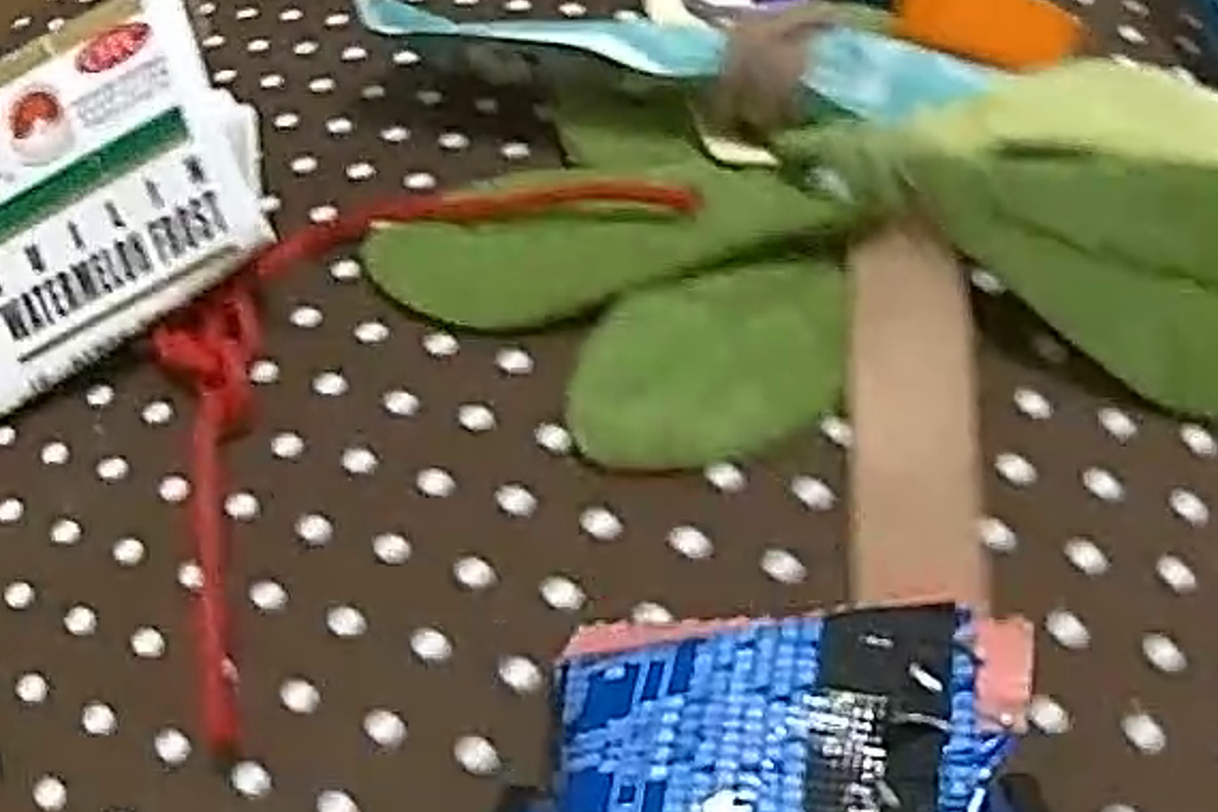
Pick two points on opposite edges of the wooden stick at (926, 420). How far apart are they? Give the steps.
Physical span ~ 1.8 cm
Opposite edges: (849, 422), (979, 420)
Span in the image = sqrt((979 - 849)**2 + (422 - 420)**2) = 130 px
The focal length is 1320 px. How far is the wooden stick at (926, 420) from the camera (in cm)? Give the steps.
Distance from the camera = focal length * physical span / span in the image = 1320 * 1.8 / 130 = 18.3 cm
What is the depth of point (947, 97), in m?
0.192
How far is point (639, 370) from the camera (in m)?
0.180
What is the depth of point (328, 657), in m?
0.155
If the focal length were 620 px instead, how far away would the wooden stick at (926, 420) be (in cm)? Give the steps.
Distance from the camera = focal length * physical span / span in the image = 620 * 1.8 / 130 = 8.6 cm
